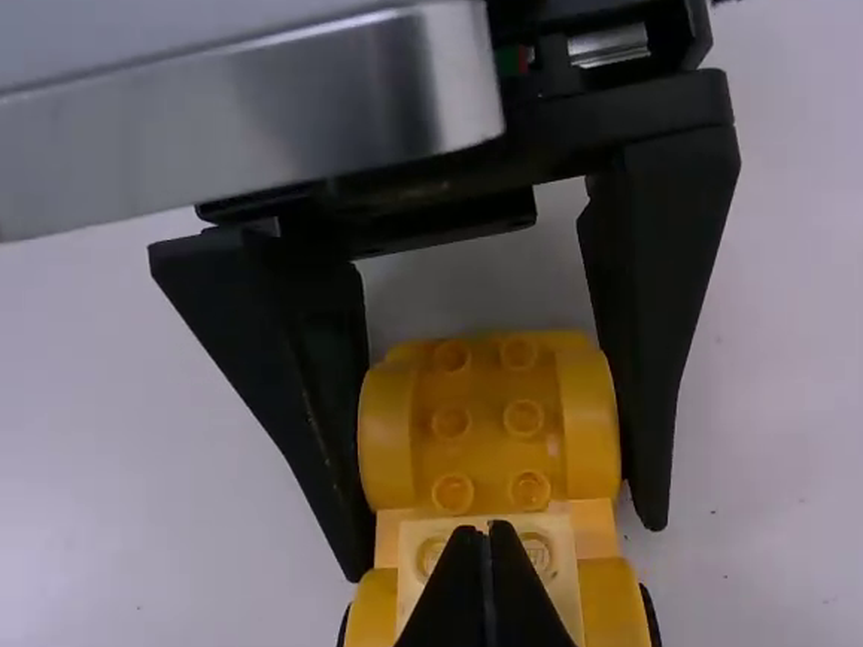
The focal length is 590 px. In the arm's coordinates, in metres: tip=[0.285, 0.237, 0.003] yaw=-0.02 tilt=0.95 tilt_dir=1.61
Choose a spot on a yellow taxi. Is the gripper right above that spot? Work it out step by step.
Yellow taxi: pixel (491, 427)
Spot straight below the gripper: (502, 585)
Offset right in the picture ≈ 0.001 m
Offset up in the picture ≈ 0.025 m
Picture right, in the arm's axes = (cos(yaw), sin(yaw)) = (cos(-0.02), sin(-0.02)) = (1.000, -0.020)
Picture up, in the arm's axes = (-sin(yaw), cos(yaw)) = (0.020, 1.000)
Move = offset right · picture right + offset up · picture up = 0.001 · (1.000, -0.020) + 0.025 · (0.020, 1.000) = (0.002, 0.025) m
New position = tip + move = (0.285, 0.237) + (0.002, 0.025) = (0.287, 0.262) m
Distance to move = √(0.002² + 0.025²) = 0.025 m
Lined up (within 0.02 m)? 0.025 ≥ 0.02, so no
